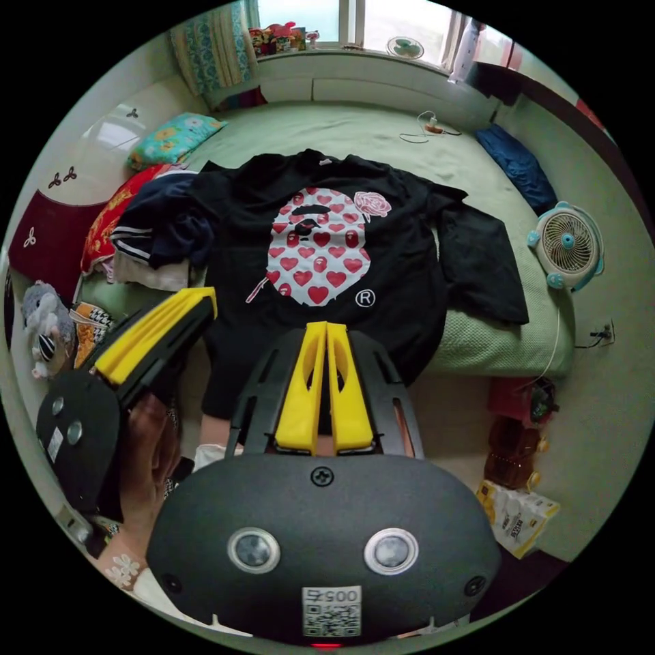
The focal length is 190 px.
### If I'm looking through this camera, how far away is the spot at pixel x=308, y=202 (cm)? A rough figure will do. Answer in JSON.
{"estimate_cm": 44}

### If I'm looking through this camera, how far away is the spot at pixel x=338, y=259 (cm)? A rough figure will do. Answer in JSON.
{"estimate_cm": 40}

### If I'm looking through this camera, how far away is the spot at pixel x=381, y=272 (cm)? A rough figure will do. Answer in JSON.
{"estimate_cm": 38}

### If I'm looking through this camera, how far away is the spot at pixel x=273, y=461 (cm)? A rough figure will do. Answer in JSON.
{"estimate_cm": 5}

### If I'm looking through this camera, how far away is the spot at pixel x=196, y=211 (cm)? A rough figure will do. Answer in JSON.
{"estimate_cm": 36}

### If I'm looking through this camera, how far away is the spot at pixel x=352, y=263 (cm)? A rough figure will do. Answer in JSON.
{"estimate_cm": 39}

